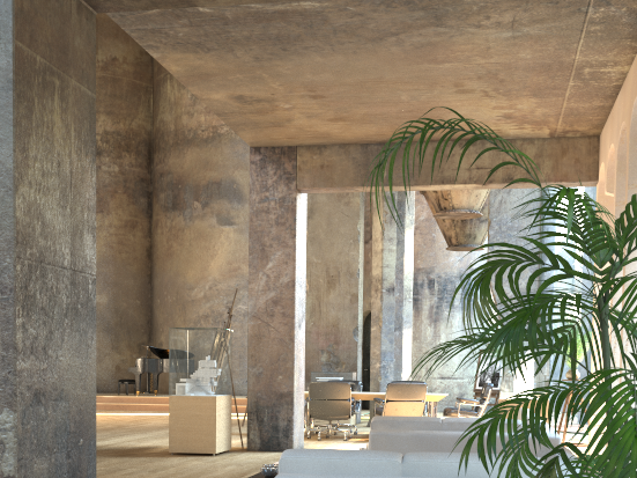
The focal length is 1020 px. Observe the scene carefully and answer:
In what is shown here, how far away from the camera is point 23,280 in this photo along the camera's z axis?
5.48 metres

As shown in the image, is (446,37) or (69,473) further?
(446,37)

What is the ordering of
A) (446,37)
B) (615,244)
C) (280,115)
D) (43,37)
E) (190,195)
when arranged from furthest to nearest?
(190,195) → (280,115) → (446,37) → (43,37) → (615,244)

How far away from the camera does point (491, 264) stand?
333cm

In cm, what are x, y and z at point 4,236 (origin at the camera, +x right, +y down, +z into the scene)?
(-166, -1, 542)

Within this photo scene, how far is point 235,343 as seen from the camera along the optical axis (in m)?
26.8

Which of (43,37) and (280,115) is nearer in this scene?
(43,37)

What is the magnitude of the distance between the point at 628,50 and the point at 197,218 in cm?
1905

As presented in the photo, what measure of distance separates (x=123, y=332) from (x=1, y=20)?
23.3m

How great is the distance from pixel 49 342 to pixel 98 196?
2313 centimetres

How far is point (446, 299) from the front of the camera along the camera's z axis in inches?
1023

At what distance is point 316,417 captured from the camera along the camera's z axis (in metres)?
15.0

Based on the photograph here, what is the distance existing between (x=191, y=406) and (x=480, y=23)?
573 centimetres

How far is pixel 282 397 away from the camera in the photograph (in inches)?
505

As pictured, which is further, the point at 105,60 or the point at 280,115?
the point at 105,60

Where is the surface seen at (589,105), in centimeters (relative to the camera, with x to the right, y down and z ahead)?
(283, -135, 1121)

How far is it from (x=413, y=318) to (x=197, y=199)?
6556 millimetres

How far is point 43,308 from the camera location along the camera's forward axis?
5.70 metres

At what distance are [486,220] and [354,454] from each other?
1795 cm

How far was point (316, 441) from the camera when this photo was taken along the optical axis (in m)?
14.7

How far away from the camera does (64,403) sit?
19.4 ft

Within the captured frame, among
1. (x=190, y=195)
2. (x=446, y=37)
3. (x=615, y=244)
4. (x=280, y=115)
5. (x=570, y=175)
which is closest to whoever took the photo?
(x=615, y=244)

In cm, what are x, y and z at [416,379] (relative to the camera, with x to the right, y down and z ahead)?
(252, 354, 2587)
